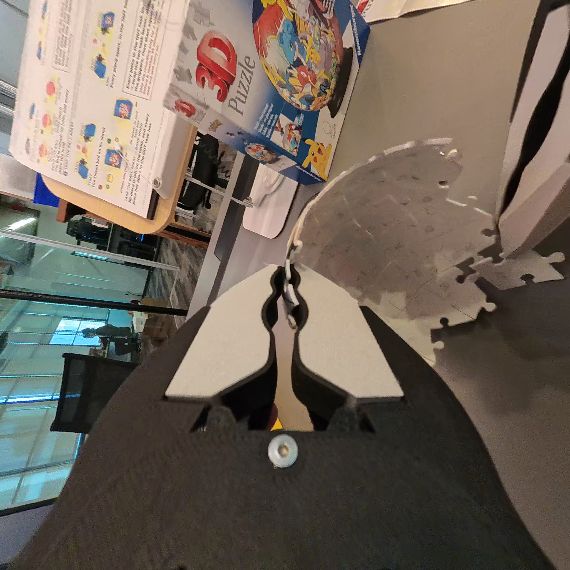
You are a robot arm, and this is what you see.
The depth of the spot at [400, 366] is 71mm.
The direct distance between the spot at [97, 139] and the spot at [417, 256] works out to 432mm.
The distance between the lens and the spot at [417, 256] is 173mm.
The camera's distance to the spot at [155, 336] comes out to 3830mm.
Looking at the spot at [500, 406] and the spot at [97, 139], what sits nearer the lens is the spot at [500, 406].
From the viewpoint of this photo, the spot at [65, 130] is 341mm away.
